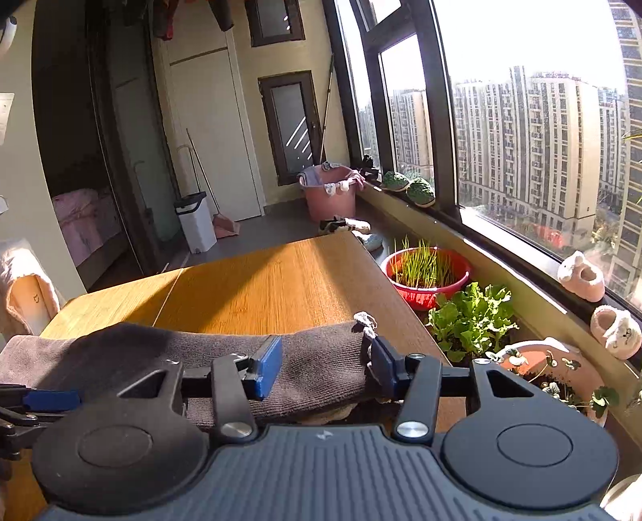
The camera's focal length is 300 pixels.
1. what depth is the surface at 330,50 at
Answer in feet. Just the number.
7
2. Depth of the surface at 366,222 from the viewer, in feet? Just the number.
6
3. Checking: how far is the surface at 473,55 from the wooden table at 273,280, in feet? Just the number.
4
4. Work out how far the surface at 146,126 is from the camera's viewpoint. Answer in feet. Just the number.
6
